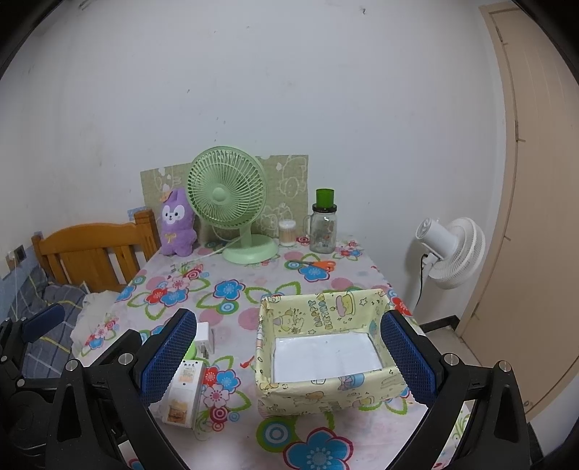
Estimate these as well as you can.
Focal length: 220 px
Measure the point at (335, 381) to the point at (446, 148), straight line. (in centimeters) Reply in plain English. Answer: Around 94.4cm, point to point.
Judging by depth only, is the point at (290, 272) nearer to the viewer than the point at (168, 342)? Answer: no
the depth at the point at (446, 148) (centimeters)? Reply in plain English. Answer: 67.6cm.
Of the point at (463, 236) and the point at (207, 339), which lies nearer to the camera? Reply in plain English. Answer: It's the point at (207, 339).
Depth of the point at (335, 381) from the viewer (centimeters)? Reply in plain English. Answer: 19.8cm or so.
